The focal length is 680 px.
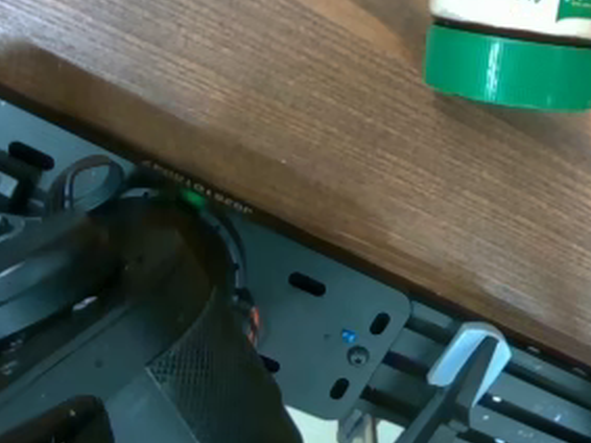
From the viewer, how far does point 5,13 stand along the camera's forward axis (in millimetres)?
279

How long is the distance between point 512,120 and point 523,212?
0.043m

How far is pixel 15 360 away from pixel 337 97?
6.49 inches

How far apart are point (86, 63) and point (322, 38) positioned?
92 mm

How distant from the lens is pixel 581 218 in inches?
11.57

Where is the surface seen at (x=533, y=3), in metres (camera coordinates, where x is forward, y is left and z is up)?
(0.201, -0.074, 0.069)

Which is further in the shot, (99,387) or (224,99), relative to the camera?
(224,99)

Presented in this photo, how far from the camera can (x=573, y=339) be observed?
1.036 ft

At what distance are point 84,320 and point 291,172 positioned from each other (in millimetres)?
152

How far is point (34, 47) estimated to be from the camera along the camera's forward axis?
11.14 inches

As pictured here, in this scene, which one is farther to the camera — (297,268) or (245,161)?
(245,161)

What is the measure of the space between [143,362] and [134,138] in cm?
16.6

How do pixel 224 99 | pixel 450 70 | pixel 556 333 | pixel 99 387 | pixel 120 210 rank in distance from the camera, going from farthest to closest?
pixel 556 333 > pixel 224 99 > pixel 120 210 > pixel 450 70 > pixel 99 387

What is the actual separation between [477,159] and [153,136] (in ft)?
0.443

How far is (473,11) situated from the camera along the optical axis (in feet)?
0.697

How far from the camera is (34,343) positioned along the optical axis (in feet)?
0.516

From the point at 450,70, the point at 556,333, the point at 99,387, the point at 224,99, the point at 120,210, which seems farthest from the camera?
the point at 556,333

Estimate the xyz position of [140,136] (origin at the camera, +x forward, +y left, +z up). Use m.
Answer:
(0.293, 0.060, 0.035)

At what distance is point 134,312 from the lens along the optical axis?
0.152 metres

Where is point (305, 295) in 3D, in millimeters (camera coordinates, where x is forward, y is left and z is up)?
(276, -5, -29)

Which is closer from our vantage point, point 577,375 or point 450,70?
point 450,70

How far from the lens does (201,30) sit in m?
0.276

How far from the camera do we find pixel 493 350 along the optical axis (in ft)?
0.945
